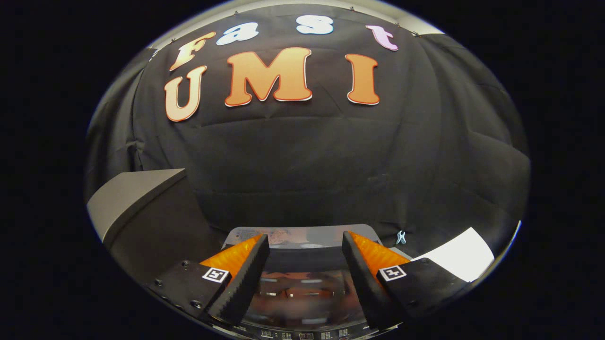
how far away is the small pale clip located at 401,237 from the camera in this shot
[A] 2022 millimeters
[B] 1022 millimeters
B
what's the real distance the small pale clip located at 401,237 to the point at 361,134
[A] 577 millimeters
[B] 2055 millimeters
[C] 3878 millimeters
[D] 1089 millimeters
D
Taking depth into account, what's the distance between the point at 328,143 and the point at 234,170?
[A] 315 millimeters
[B] 464 millimeters
B
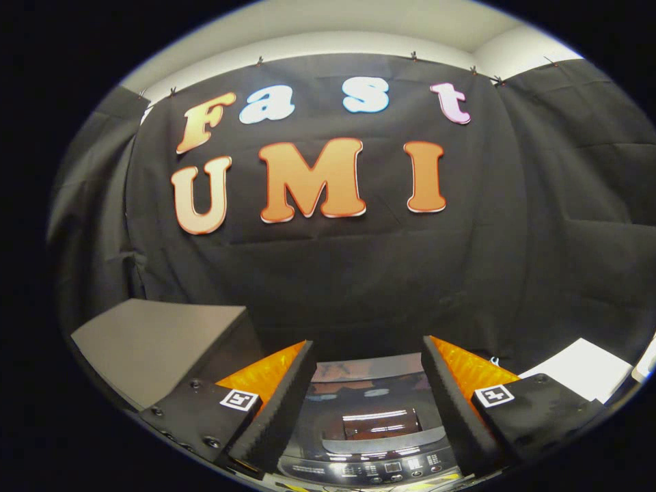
how far away is the point at 248,335 from the camera in this shot
[A] 1579 millimeters
[B] 380 millimeters
[C] 187 millimeters
[D] 775 millimeters
B
what's the real distance the point at 346,113 to the point at 248,335
[A] 1934 millimeters
[B] 417 millimeters
[C] 4168 millimeters
[D] 898 millimeters
D
Taking depth into account, what's the distance between the point at 529,240 and the point at 488,291?
[A] 352 millimeters
[B] 707 millimeters
A
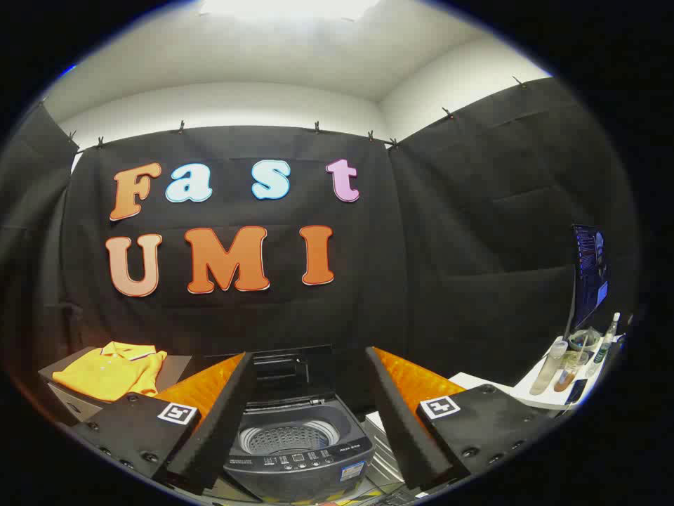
how far away is the point at 144,164 from the camera in this shot
[A] 437 millimeters
[B] 773 millimeters
B
what's the real distance the point at 144,164 to the point at 407,296
[A] 1733 millimeters
[B] 2997 millimeters
A
Taking depth into account, what's the distance between the point at 359,181 and the point at 361,95?
[A] 1162 millimeters
[B] 1680 millimeters
B
